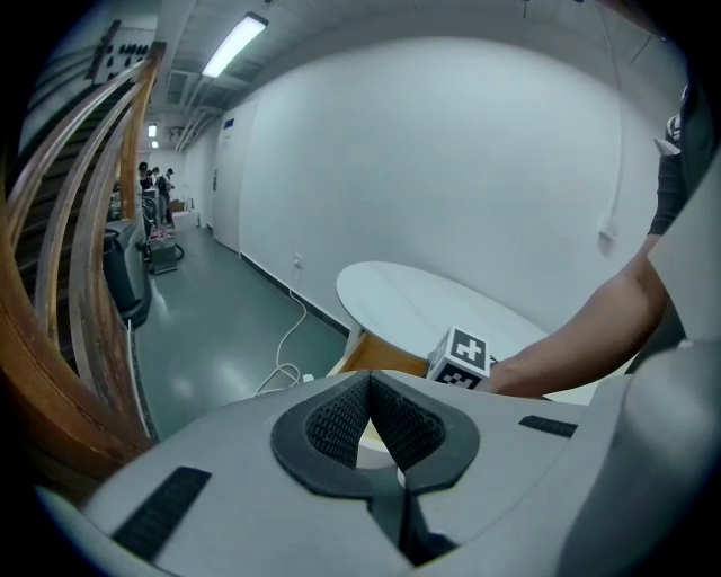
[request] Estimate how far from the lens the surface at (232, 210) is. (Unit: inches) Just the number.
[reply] 70.3
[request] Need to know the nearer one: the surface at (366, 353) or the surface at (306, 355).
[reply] surface at (366, 353)
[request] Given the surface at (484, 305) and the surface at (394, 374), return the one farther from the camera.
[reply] surface at (484, 305)
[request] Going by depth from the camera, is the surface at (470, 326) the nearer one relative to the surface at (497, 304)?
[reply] Yes
